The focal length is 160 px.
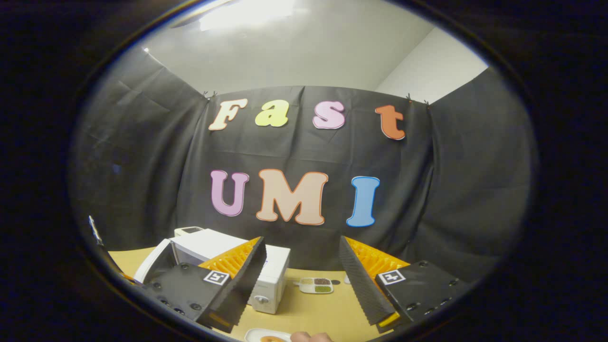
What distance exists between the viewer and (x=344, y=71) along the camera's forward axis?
4.911 ft

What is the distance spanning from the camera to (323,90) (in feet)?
2.784

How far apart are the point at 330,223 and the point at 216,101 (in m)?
1.264

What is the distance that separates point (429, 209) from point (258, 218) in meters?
0.965

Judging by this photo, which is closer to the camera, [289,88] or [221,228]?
[221,228]

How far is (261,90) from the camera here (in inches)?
34.95

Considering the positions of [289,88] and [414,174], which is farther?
[289,88]

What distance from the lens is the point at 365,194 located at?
0.759m

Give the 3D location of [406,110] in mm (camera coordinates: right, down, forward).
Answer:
(683, -485, 776)

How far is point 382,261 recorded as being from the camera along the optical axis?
0.091m

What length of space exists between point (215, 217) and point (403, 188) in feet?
3.540

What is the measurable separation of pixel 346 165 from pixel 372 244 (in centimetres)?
53.7

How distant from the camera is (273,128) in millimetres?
822

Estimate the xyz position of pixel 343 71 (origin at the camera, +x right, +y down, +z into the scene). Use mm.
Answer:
(494, -1496, 1477)

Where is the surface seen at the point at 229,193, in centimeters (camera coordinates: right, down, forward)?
(-41.6, 12.1, 76.5)

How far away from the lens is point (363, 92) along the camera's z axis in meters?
0.828

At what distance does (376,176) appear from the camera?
76.1cm

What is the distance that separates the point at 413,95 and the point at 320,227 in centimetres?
142.8

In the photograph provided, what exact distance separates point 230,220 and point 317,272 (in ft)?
1.952

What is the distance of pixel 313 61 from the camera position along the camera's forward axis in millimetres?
1351
